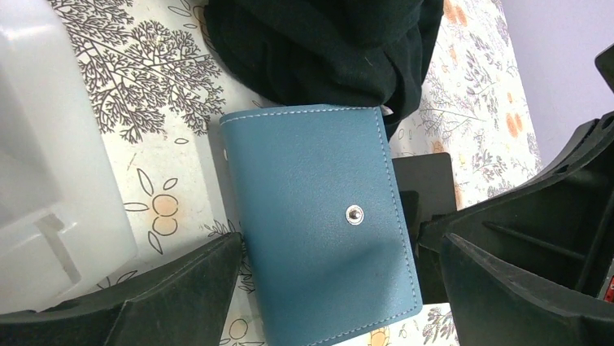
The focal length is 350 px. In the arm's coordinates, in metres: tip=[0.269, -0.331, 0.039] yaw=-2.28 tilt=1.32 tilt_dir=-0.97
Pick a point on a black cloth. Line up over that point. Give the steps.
Black cloth: at (315, 50)
Spot straight below the gripper: (329, 243)
Gap right in the image ~ -0.033 m
Gap up in the image ~ 0.069 m
Image right, in the arm's axes = (cos(yaw), sin(yaw)) = (cos(-2.28), sin(-2.28)) = (-0.651, -0.759)
Image up, in the arm's axes = (-sin(yaw), cos(yaw)) = (0.759, -0.651)
Move = gap right * image right + gap up * image up = -0.033 * (-0.651, -0.759) + 0.069 * (0.759, -0.651) = (0.074, -0.020) m
Target = tip + move = (0.269, -0.331) + (0.074, -0.020) = (0.343, -0.351) m
Length of the move = sqrt(0.074**2 + (-0.020)**2) = 0.077 m
Already lined up (within 0.02 m)? 0.077 >= 0.02, so no
